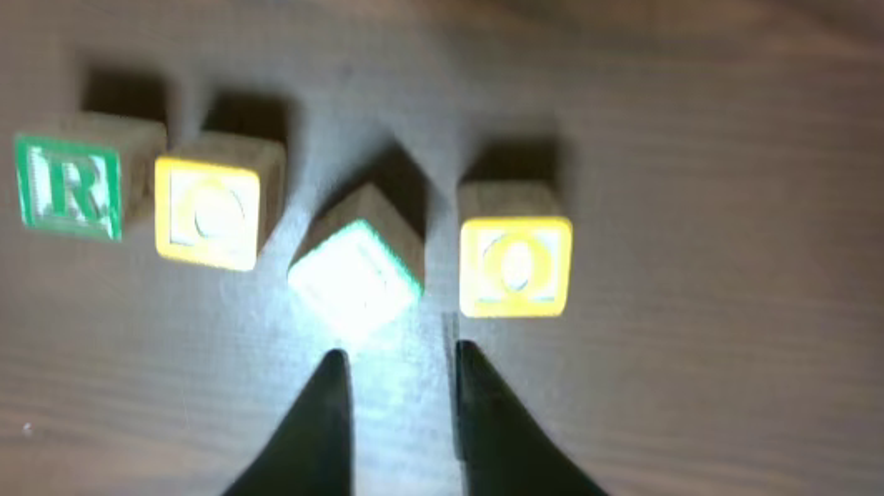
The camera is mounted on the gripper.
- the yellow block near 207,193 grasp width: 29mm
